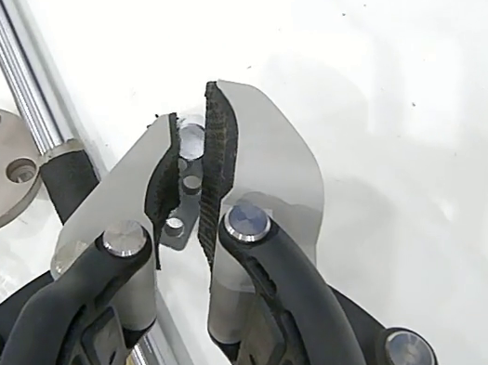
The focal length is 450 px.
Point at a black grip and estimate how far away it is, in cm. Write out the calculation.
Location: (68, 177)
Edge pixels: (49, 194), (95, 173)
Size in pixels = sqrt((95 - 49)**2 + (194 - 173)**2) = 51 px
Physical size ~ 1.8 cm
Depth = focal length * physical size / size in pixels = 450 * 1.8 / 51 = 15.9 cm
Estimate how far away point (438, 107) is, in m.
0.116
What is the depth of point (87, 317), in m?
0.069
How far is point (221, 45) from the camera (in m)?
0.146
